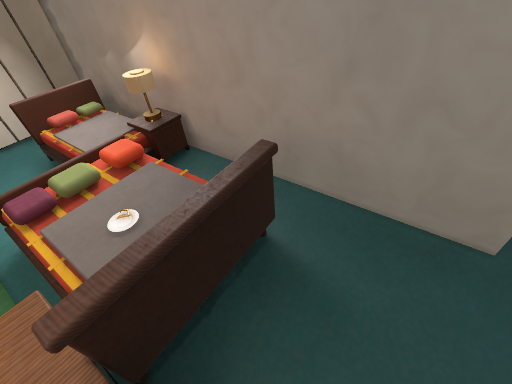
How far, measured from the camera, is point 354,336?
190.8 cm

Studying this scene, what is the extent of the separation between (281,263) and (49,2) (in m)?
5.506

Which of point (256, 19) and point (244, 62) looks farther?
point (244, 62)

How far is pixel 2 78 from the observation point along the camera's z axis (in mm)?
4254

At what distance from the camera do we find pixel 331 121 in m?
2.465

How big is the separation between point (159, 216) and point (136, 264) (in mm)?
1044

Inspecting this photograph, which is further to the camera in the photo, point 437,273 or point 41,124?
point 41,124

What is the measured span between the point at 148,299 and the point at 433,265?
2.341 m

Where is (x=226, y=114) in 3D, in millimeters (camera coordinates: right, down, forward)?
(-377, -990, 3267)

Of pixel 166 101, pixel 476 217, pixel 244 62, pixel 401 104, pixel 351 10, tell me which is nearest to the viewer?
pixel 351 10

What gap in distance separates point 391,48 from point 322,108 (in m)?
0.726

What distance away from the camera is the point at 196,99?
343.9 centimetres

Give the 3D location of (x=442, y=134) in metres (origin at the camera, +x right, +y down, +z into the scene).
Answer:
(1.443, -0.445, 1.979)

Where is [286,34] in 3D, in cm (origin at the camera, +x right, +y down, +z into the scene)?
(26.6, -137.4, 223.1)

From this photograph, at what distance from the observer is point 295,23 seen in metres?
2.135

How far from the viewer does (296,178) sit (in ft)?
10.502

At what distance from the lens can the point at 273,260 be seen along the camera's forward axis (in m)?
2.453

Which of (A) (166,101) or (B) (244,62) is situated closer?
(B) (244,62)

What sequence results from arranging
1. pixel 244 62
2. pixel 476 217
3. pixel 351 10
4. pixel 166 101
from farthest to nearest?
1. pixel 166 101
2. pixel 244 62
3. pixel 476 217
4. pixel 351 10

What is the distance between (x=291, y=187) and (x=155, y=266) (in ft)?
7.106

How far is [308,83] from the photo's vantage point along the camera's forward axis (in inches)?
93.55

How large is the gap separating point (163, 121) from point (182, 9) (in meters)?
1.381

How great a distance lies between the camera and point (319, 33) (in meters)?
2.072
